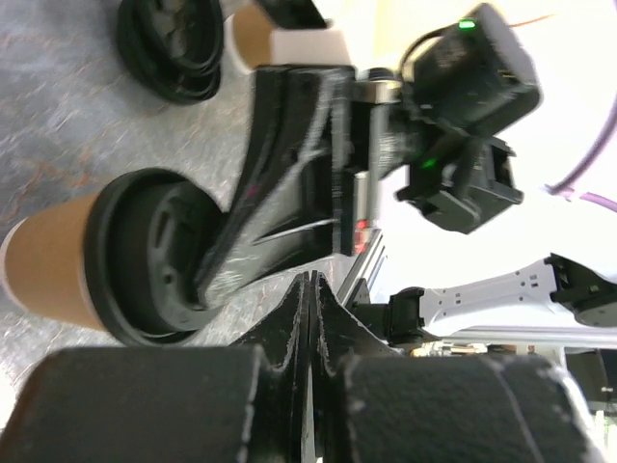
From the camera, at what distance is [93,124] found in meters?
0.252

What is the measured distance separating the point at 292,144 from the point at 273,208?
0.033 metres

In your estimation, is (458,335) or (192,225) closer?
(192,225)

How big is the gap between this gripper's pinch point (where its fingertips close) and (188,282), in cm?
6.3

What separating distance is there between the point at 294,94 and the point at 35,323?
19.1cm

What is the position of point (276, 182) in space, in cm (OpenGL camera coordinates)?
(-1.8, 2.4, -18.4)

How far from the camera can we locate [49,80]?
0.228 m

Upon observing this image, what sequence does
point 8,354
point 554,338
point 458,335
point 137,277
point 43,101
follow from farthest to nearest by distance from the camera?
point 458,335
point 554,338
point 43,101
point 8,354
point 137,277

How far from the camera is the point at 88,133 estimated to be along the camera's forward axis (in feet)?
0.814

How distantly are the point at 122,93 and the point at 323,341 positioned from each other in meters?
0.272

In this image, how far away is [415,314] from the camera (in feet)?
1.904

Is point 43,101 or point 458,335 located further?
point 458,335

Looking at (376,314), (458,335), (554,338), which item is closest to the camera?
(376,314)

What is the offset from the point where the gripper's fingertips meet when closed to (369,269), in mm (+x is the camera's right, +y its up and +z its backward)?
(120, -60, -659)

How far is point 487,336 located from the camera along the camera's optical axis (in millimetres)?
941

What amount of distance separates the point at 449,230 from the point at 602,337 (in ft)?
2.447

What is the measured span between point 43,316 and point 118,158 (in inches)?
4.71

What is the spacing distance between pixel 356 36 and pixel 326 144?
0.056m

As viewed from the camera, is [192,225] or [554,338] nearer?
[192,225]

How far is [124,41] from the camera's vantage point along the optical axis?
0.855 ft

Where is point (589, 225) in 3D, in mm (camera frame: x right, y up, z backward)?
(237, 7, -321)

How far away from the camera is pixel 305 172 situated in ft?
0.647

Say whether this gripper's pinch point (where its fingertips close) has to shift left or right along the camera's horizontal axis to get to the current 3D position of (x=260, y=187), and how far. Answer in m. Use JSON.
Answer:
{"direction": "left", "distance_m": 0.025}

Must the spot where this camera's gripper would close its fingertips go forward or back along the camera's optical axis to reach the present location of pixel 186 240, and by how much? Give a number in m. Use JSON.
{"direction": "forward", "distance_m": 0.027}

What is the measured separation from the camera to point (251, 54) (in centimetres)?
39.4

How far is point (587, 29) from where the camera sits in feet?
1.964

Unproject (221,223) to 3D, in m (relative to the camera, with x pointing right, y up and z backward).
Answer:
(-0.047, 0.005, -0.192)
